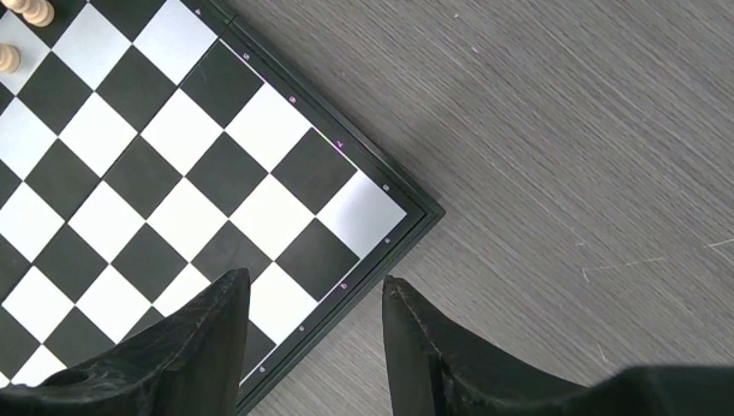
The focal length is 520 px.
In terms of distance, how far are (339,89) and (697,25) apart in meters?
0.20

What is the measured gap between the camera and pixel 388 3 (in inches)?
11.87

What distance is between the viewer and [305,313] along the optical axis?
0.30 m

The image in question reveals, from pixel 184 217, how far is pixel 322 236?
3.20 inches

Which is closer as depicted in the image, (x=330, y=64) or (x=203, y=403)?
(x=203, y=403)

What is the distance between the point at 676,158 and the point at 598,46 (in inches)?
2.98

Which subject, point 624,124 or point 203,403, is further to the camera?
point 624,124

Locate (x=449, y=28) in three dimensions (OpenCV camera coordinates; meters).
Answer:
(0.046, -0.101, 0.301)

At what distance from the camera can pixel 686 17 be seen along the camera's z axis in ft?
0.97

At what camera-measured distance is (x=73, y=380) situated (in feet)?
0.23

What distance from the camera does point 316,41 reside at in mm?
304

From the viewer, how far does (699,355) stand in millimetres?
310

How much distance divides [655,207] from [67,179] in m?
0.34

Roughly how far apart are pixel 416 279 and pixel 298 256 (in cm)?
7.2

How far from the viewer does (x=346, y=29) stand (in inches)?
11.94

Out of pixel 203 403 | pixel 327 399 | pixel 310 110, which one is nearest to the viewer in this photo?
pixel 203 403

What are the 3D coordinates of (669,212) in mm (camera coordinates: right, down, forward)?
(169, 3, 305)

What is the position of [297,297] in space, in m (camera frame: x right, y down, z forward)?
(-0.041, 0.051, 0.295)

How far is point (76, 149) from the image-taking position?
0.960ft

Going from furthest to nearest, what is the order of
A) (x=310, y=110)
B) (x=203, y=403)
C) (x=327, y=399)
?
(x=327, y=399), (x=310, y=110), (x=203, y=403)

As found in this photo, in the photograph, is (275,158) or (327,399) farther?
(327,399)

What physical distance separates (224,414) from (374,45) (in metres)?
0.24

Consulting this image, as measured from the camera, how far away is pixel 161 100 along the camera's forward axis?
28.9 cm
